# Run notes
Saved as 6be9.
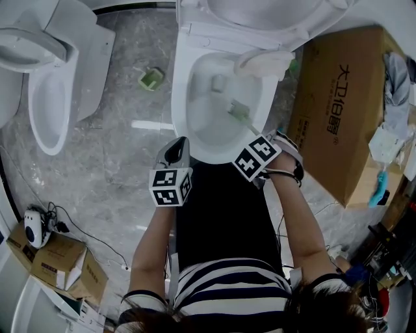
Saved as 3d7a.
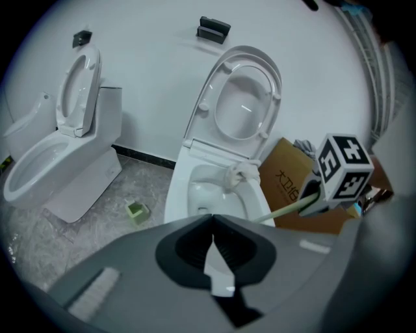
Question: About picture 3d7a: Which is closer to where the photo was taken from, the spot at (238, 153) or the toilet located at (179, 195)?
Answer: The toilet located at (179, 195).

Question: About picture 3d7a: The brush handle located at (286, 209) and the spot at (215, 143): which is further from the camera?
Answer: The spot at (215, 143).

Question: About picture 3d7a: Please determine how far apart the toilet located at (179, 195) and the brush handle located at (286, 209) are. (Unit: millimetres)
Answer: 281 mm.

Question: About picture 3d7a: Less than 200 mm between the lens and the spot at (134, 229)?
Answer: No.

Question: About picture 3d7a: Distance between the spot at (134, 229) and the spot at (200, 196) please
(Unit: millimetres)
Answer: 428 mm.

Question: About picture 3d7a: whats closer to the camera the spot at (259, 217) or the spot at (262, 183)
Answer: The spot at (259, 217).

